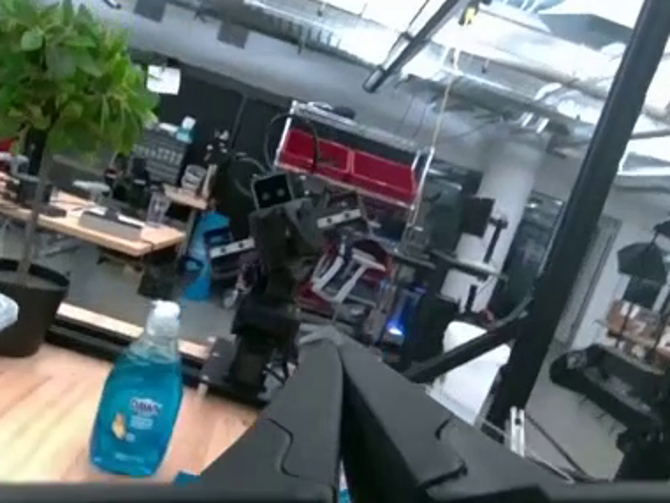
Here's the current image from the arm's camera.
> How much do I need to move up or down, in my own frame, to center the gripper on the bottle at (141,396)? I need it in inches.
8.9 inches down
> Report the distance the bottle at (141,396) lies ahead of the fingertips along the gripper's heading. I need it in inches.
About 14.0 inches
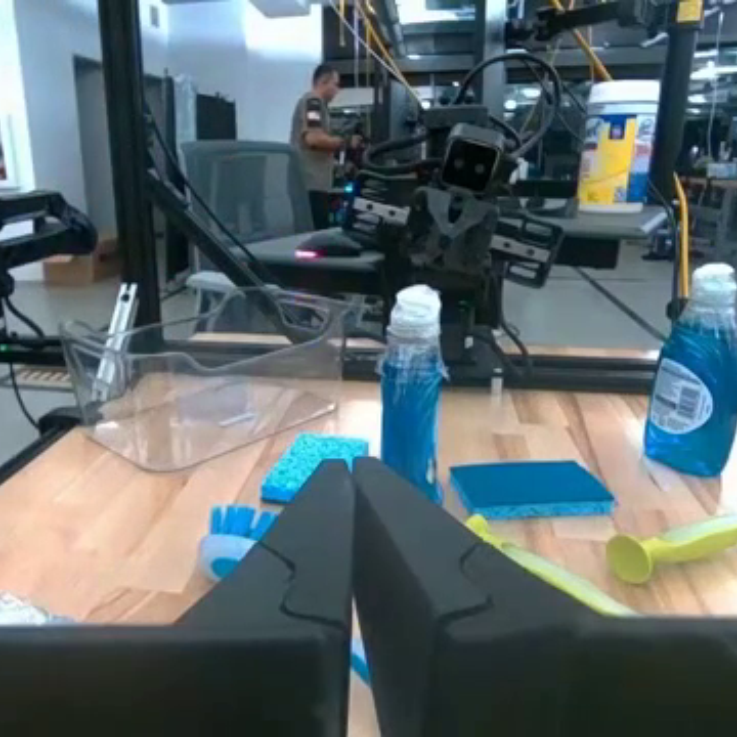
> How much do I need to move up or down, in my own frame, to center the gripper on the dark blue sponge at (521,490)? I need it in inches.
7.9 inches down
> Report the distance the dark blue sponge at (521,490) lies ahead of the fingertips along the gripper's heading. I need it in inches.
About 13.2 inches
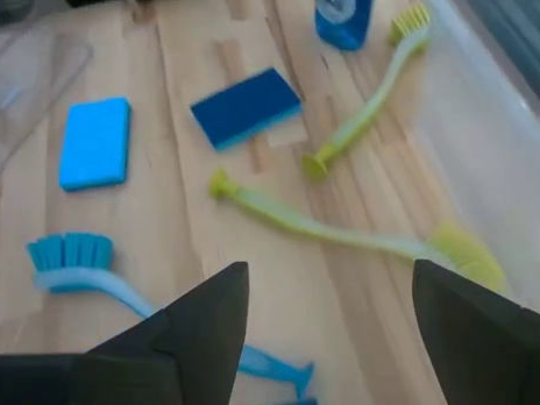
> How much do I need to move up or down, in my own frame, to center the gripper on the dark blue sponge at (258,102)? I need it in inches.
0.9 inches up
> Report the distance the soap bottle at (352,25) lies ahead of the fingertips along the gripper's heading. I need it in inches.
About 14.7 inches
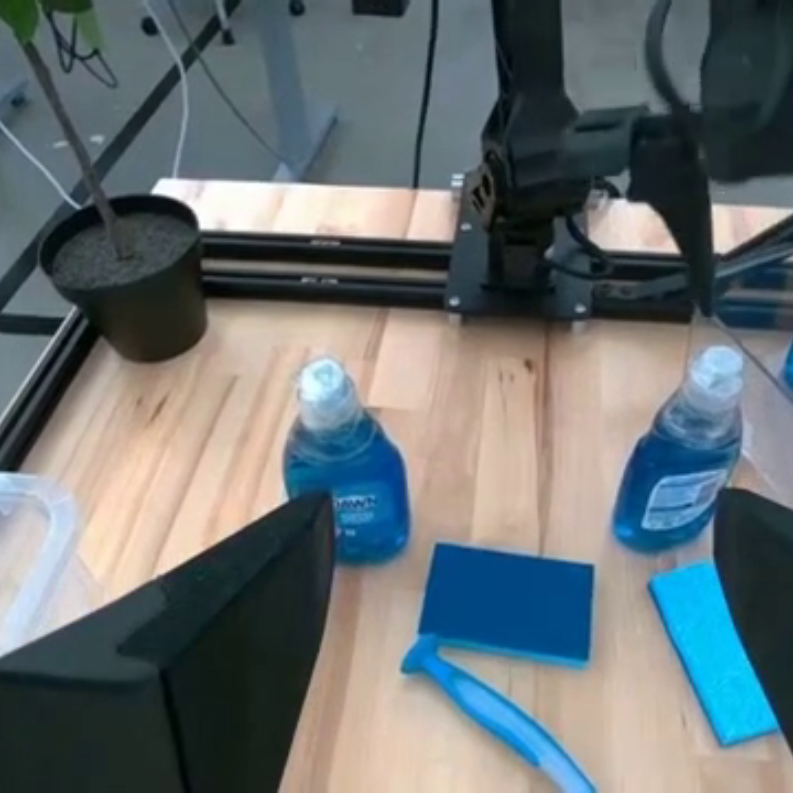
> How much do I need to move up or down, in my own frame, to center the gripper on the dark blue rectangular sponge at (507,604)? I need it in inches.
8.4 inches down
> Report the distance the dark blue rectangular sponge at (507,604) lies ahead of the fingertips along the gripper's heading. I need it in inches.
About 11.0 inches
